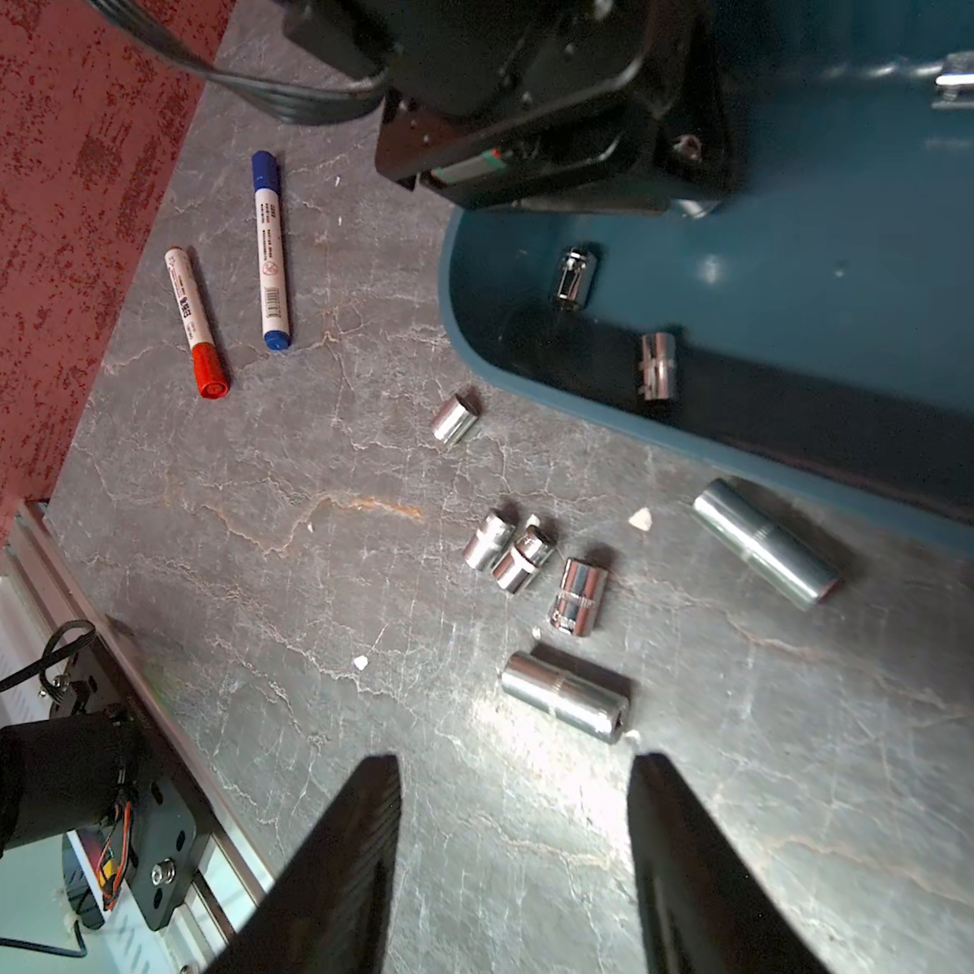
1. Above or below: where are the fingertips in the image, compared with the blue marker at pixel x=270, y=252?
below
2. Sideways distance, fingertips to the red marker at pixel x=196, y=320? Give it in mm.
left 225
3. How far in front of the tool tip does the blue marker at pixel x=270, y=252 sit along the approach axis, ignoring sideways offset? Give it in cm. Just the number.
32.3
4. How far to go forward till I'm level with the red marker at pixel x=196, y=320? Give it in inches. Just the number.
13.3
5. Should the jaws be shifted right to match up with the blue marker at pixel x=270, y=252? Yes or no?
no
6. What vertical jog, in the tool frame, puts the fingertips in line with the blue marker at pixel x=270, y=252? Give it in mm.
up 51
